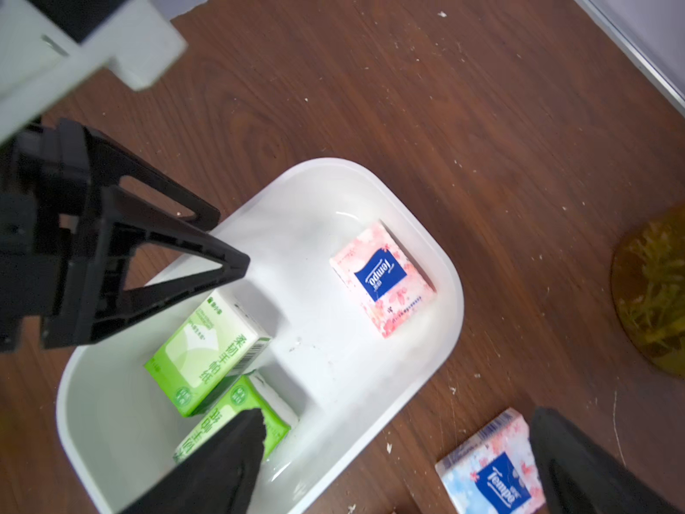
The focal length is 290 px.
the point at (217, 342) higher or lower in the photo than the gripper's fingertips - Higher.
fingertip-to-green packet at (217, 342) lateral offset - 13.0 cm left.
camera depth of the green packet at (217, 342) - 21.8 cm.
